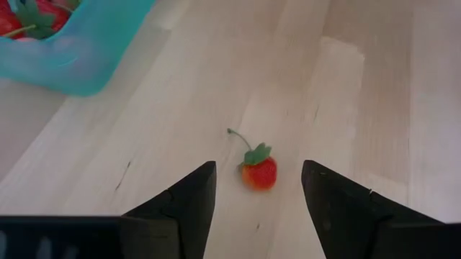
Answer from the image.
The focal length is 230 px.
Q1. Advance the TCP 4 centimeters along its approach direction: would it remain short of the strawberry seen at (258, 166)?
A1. Yes

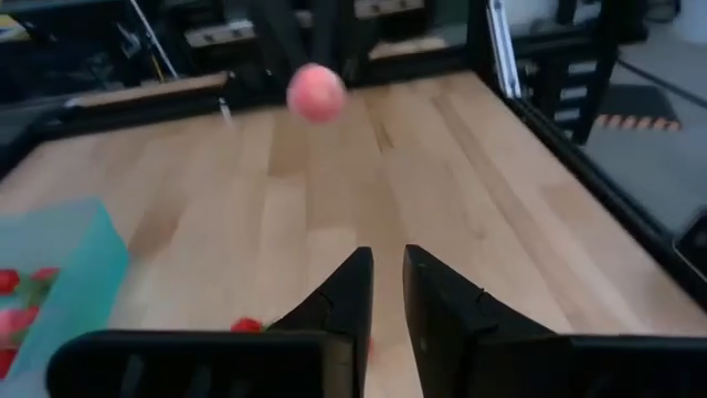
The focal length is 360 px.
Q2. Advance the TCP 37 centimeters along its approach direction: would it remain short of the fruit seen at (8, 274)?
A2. No

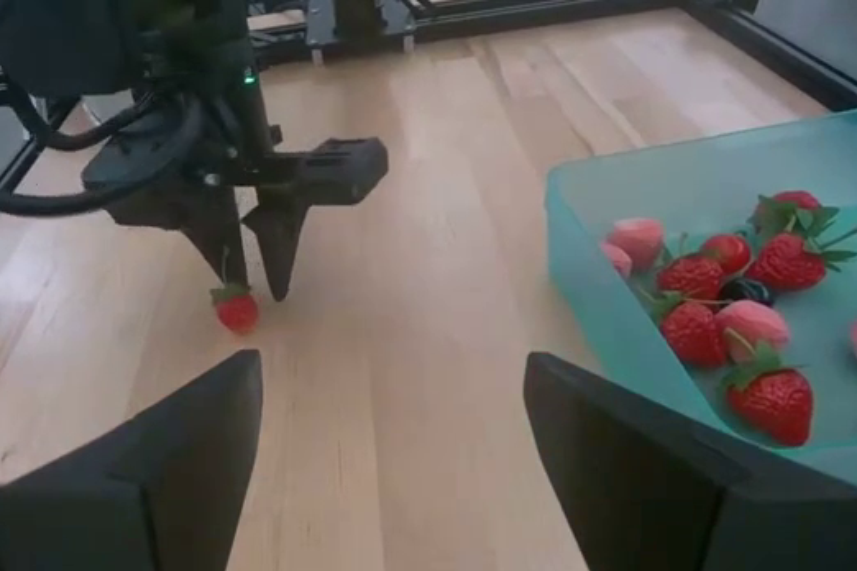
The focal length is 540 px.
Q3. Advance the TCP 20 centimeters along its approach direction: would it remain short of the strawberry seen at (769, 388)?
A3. No

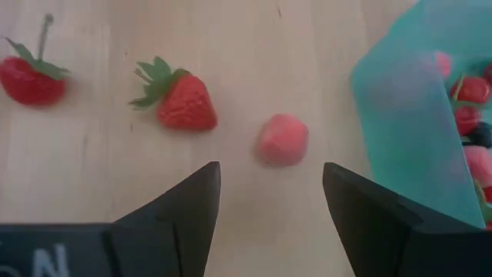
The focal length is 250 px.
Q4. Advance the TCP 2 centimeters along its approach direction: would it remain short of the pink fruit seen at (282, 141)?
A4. Yes

